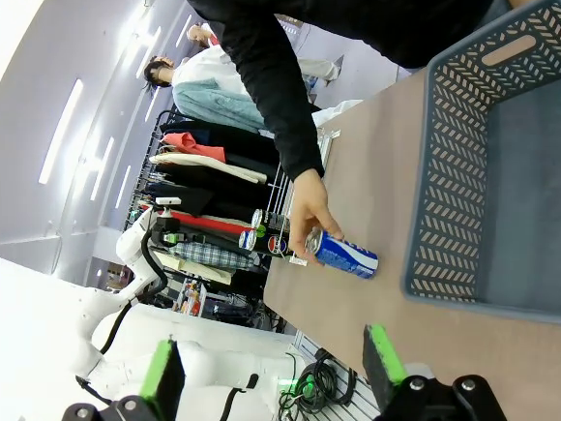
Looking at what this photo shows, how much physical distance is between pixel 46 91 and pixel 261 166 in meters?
2.274

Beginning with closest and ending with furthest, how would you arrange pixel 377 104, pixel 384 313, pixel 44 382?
1. pixel 384 313
2. pixel 377 104
3. pixel 44 382

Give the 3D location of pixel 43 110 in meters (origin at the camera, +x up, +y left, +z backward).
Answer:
(0.904, 2.119, -2.540)

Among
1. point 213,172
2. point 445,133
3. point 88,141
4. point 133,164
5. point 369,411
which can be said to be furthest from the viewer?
point 133,164

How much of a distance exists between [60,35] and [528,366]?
3493mm

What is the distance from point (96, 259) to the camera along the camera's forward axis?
435.4cm

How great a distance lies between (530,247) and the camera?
0.328 meters

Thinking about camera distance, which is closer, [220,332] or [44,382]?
[44,382]

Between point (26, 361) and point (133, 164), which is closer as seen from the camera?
point (26, 361)

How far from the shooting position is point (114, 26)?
3.224m

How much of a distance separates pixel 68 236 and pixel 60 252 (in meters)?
0.213

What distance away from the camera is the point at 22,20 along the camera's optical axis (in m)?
1.732

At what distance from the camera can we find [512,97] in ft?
1.300

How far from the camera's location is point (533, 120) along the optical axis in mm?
356

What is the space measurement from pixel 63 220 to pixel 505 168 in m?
4.024

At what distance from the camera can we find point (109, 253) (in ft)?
14.131

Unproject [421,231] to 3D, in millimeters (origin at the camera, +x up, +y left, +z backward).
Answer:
(-23, -153, -359)

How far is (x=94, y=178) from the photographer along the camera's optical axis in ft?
12.675

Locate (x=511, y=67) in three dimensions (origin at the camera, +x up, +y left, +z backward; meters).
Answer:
(0.182, -0.289, -0.347)

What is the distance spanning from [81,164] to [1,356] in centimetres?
294.1

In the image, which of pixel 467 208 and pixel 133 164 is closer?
pixel 467 208

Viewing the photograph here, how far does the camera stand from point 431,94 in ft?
1.265

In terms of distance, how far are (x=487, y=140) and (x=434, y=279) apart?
8.75 inches
